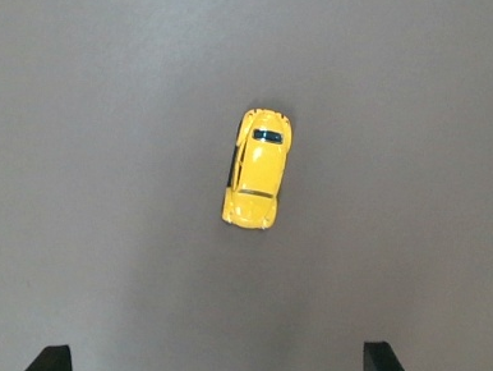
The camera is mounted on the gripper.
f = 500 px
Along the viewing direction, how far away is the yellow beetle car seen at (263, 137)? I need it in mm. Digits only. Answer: 421
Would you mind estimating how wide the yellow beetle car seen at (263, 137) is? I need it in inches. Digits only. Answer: 1.8
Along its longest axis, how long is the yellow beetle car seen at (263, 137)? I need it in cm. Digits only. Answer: 10.5
